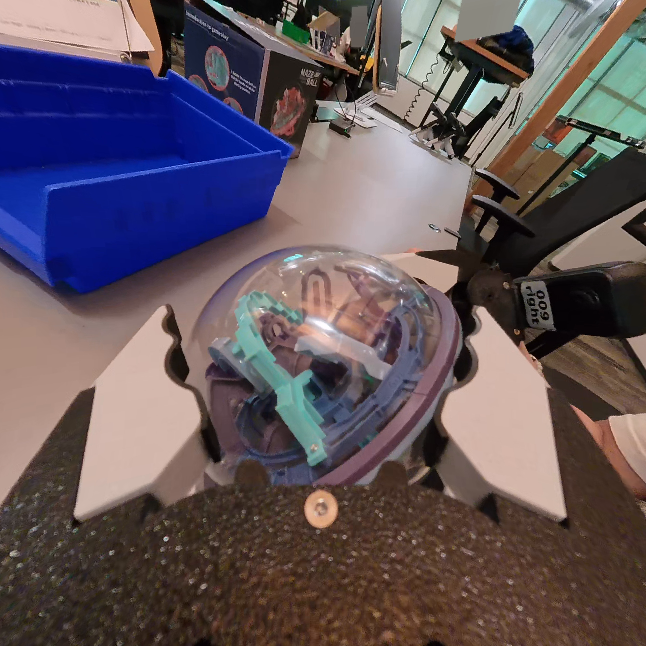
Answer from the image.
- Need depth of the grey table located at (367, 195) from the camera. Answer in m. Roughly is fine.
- 0.64 m
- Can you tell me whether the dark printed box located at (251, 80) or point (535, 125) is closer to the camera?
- the dark printed box located at (251, 80)
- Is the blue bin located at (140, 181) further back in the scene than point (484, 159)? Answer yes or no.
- no
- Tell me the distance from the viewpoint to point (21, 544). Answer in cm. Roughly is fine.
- 5 cm
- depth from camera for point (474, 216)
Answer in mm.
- 3681 mm
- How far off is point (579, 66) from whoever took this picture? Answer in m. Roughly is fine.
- 2.60 m
